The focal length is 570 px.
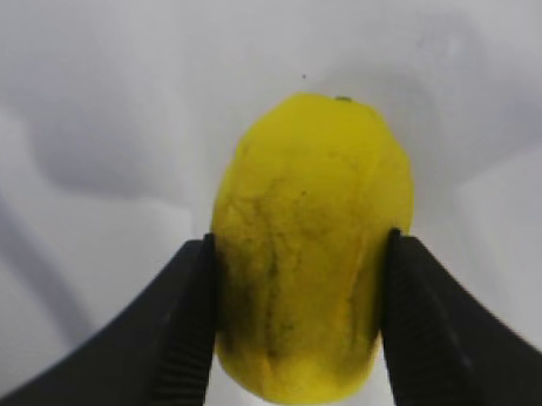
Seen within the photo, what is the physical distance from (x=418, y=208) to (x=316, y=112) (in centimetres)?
4.6

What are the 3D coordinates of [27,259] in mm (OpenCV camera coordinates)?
(-67, 15, 167)

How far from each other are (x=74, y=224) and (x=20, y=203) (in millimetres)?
17

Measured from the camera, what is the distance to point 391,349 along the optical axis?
4.51 inches

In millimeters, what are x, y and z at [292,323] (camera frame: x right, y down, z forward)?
(4, 22, 109)

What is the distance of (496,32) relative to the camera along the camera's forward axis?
0.14 metres

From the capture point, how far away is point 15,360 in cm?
17.3

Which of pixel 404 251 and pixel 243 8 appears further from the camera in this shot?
pixel 243 8

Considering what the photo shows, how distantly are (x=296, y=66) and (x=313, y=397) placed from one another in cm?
7.9

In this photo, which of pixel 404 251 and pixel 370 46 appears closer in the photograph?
pixel 404 251

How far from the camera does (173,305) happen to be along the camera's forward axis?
92 millimetres

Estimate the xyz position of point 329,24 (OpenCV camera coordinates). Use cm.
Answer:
(1.5, -4.6, 14.3)

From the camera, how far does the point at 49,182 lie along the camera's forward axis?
163mm

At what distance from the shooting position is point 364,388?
15.6cm

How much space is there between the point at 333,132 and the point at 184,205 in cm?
5.9

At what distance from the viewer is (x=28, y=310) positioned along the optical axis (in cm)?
17.0

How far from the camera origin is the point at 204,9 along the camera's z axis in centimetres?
15.0

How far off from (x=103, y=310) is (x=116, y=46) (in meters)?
0.07

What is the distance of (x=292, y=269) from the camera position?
4.23 inches

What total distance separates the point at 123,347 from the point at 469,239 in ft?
0.31

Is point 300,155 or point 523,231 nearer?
point 300,155
